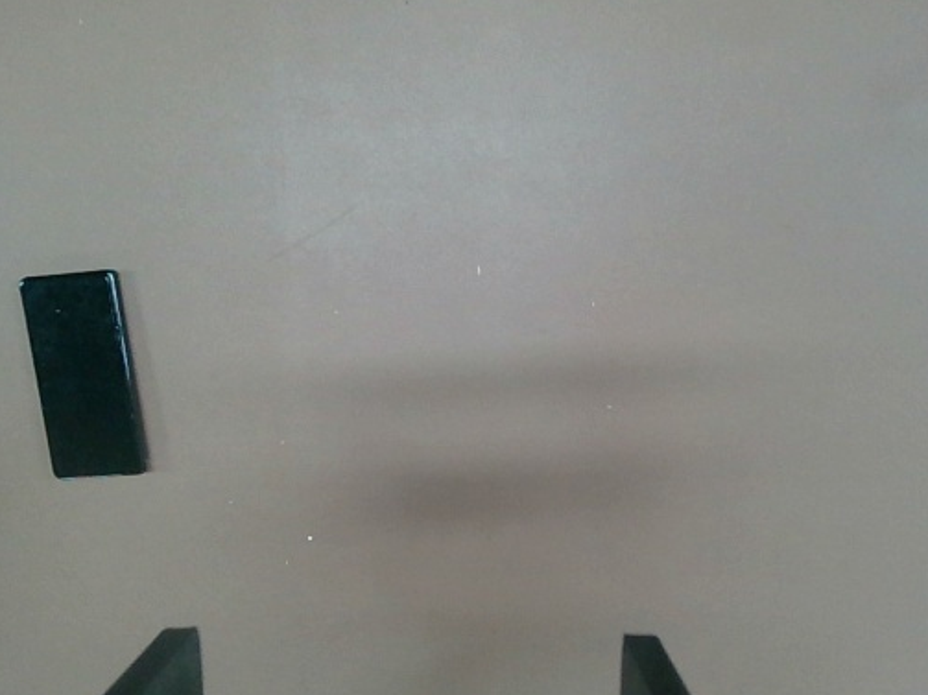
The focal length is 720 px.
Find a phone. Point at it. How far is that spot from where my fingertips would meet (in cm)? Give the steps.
Where the fingertips would meet: pixel (418, 649), depth ≈ 16.4 cm
Phone: pixel (74, 312), depth ≈ 53.4 cm
Forward = object depth - fingertip depth = 53.4 - 16.4 = 37.0 cm
Right of the fingertips ≈ -28.3 cm
Down from the fingertips ≈ -11.8 cm
Straight-line distance = √(forward² + right² + down²) = √(37.0² + (-28.3)² + (-11.8)²) = 48.1 cm
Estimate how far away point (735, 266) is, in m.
0.533
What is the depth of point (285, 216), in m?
0.527
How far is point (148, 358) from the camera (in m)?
0.547
